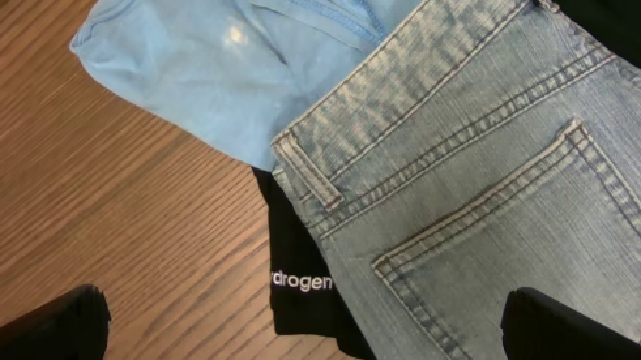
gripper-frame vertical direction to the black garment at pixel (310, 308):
down
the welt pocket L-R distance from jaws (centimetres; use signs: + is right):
+13
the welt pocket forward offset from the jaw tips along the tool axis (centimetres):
11
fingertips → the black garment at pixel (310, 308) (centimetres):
18
